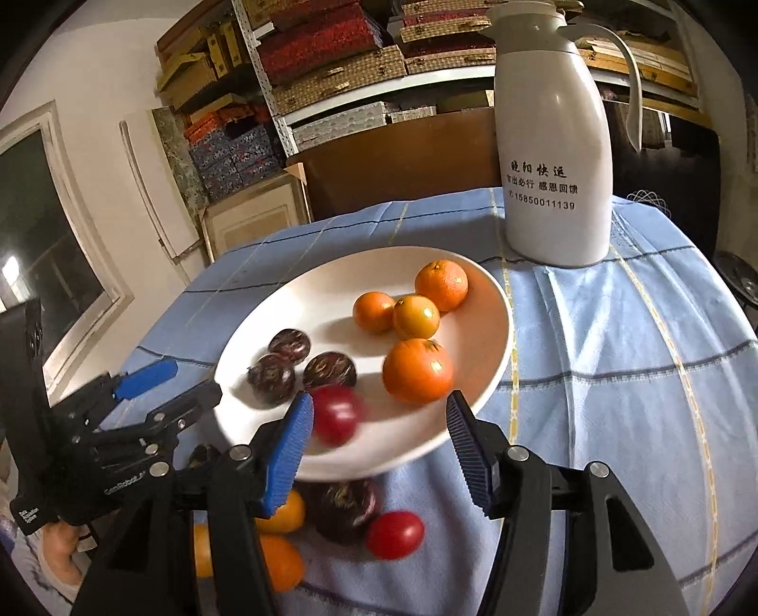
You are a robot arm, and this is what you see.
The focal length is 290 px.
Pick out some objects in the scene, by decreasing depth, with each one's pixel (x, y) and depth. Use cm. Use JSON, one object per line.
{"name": "blue patterned box", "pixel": [214, 146], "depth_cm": 110.4}
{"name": "woven box", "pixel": [361, 118], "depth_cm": 92.9}
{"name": "orange fruit", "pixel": [373, 311], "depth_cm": 24.3}
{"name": "orange fruit", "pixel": [444, 282], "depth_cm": 23.5}
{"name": "orange fruit", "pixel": [414, 316], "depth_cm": 21.8}
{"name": "white plate", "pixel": [477, 336], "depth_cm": 21.6}
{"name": "orange fruit", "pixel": [416, 371], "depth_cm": 17.0}
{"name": "red tomato", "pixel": [338, 411], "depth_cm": 16.6}
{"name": "orange fruit", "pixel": [290, 517], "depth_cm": 13.4}
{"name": "red tomato", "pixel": [394, 535], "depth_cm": 11.8}

